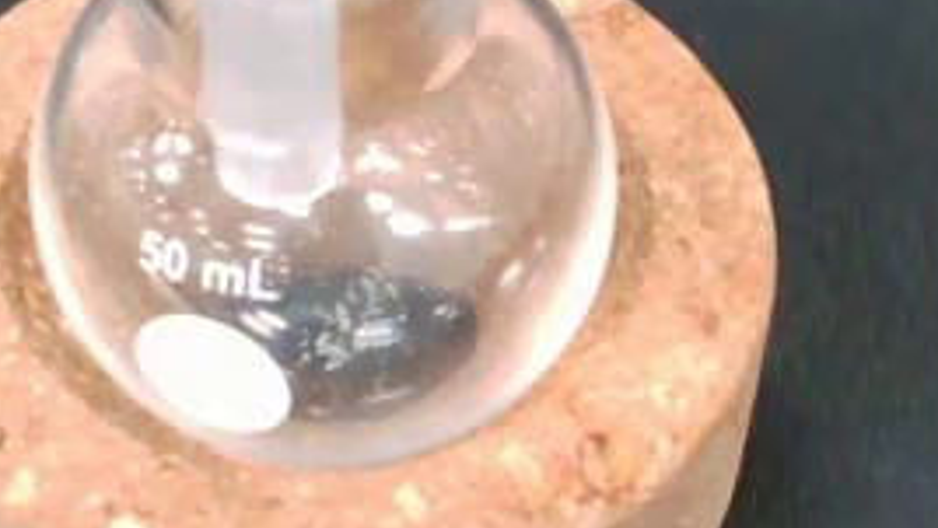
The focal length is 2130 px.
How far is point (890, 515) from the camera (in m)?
0.211
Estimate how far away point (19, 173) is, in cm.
18.6
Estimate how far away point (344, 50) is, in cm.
16.2
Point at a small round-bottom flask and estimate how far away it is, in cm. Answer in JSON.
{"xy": [323, 169], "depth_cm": 16.7}
